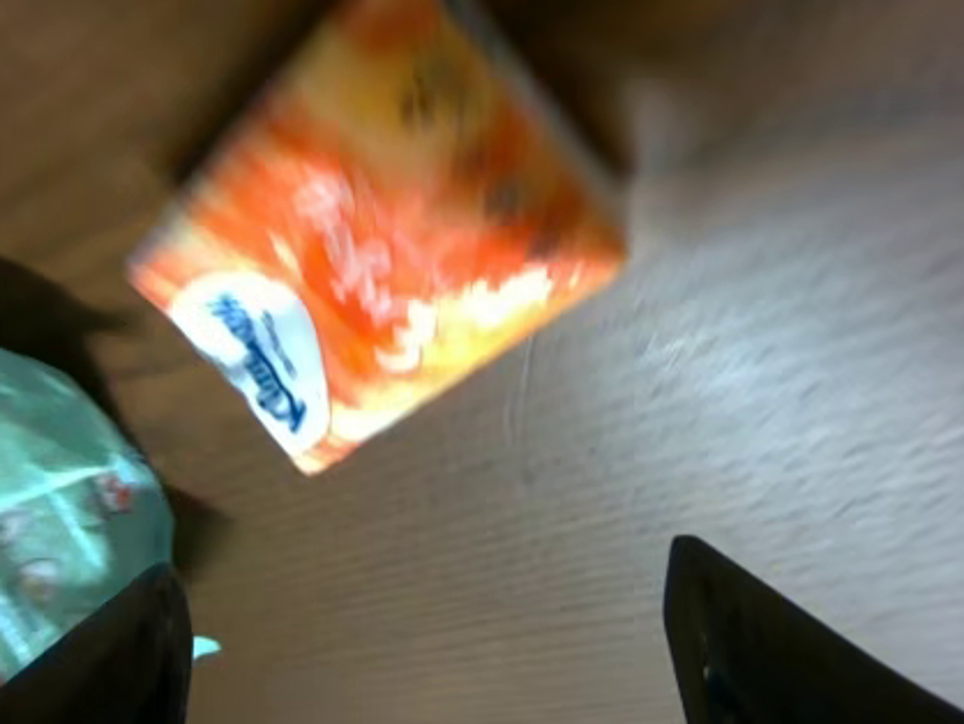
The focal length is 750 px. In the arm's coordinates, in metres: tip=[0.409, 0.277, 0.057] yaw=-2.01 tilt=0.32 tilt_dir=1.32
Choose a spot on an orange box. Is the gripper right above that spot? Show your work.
Orange box: pixel (379, 217)
Going straight down, the gripper lands at: (509, 374)
Error right in the picture ≈ -0.016 m
Error up in the picture ≈ 0.040 m
Picture right, in the arm's axes = (cos(yaw), sin(yaw)) = (cos(-2.01), sin(-2.01)) = (-0.425, -0.905)
Picture up, in the arm's axes = (-sin(yaw), cos(yaw)) = (0.905, -0.425)
Move = error right × picture right + error up × picture up = -0.016 × (-0.425, -0.905) + 0.040 × (0.905, -0.425) = (0.043, -0.003) m
Target = tip + move = (0.409, 0.277) + (0.043, -0.003) = (0.452, 0.274) m
Length of the move = √(0.043² + (-0.003)²) = 0.043 m
Lined up (within 0.02 m)? 0.043 ≥ 0.02, so no
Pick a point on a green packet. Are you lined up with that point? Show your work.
Green packet: pixel (10, 496)
Going straight down, the gripper lands at: (509, 374)
Error right in the picture ≈ -0.096 m
Error up in the picture ≈ -0.026 m
Picture right, in the arm's axes = (cos(yaw), sin(yaw)) = (cos(-2.01), sin(-2.01)) = (-0.425, -0.905)
Picture up, in the arm's axes = (-sin(yaw), cos(yaw)) = (0.905, -0.425)
Move = error right × picture right + error up × picture up = -0.096 × (-0.425, -0.905) + (-0.026) × (0.905, -0.425) = (0.017, 0.098) m
Target = tip + move = (0.409, 0.277) + (0.017, 0.098) = (0.426, 0.375) m
Length of the move = √(0.017² + 0.098²) = 0.099 m
Lined up (within 0.02 m)? 0.099 ≥ 0.02, so no
